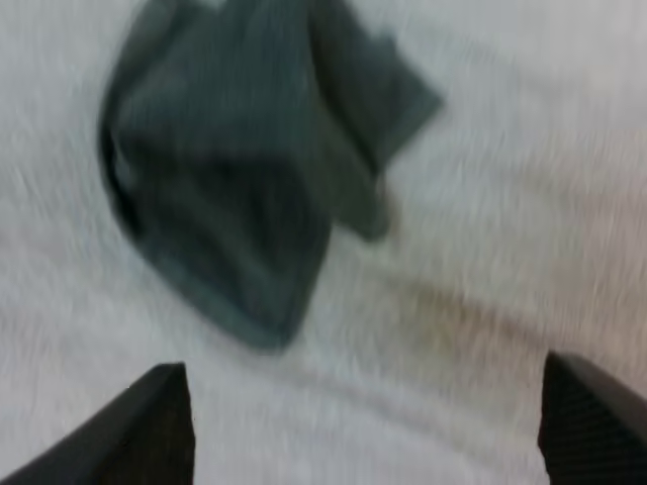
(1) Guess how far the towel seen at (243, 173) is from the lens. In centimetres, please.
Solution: 27.8
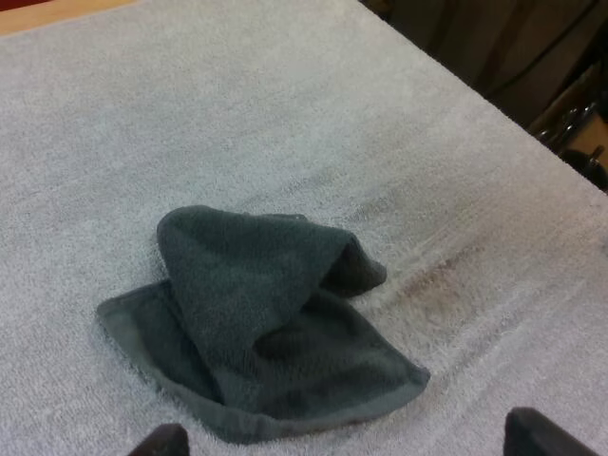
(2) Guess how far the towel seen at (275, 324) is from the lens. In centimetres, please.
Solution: 36.1
